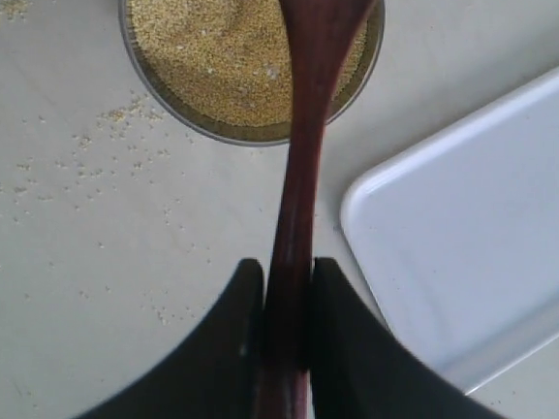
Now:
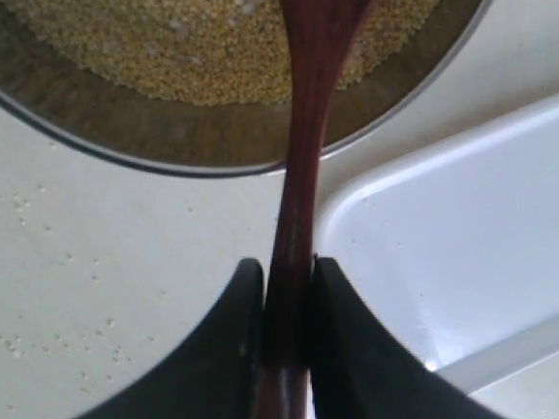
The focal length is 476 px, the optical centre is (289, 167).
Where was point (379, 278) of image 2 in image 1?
[396, 257]
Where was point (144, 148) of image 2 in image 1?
[234, 137]
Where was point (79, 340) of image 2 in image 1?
[200, 309]
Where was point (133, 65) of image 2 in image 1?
[224, 110]
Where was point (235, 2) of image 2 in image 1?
[267, 74]
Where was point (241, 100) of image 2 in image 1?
[277, 122]
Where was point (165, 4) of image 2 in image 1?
[236, 79]
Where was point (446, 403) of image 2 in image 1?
on the gripper
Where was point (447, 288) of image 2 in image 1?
[451, 264]
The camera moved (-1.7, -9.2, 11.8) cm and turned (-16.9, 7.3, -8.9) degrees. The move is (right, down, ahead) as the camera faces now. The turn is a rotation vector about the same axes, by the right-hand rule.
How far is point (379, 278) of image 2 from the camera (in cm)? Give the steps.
In image 1: (396, 257)
Lens distortion: small
Without the rotation = (396, 257) rotated by (16.9, -7.3, 8.9) degrees = (329, 126)
Shift in y = 126 - 278 = -152 px
Pixels from centre = 126 - 167 = -41 px
Depth = (focal length · move down - pixels from centre · move ahead) / shift = (476 · (-9.2) - (-41) · 11.8) / (-152) = (-4379.2 - (-483.8)) / (-152) = -3895.4 / (-152) = 25.6 cm
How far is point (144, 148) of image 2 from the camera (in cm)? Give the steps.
In image 1: (234, 137)
Lens distortion: small
Without the rotation = (234, 137) rotated by (16.9, -7.3, 8.9) degrees = (183, -27)
Shift in y = -27 - 148 = -175 px
Pixels from centre = -27 - 167 = -194 px
Depth = (focal length · move down - pixels from centre · move ahead) / shift = (476 · (-9.2) - (-194) · 11.8) / (-175) = (-4379.2 - (-2289.2)) / (-175) = -2090 / (-175) = 11.9 cm
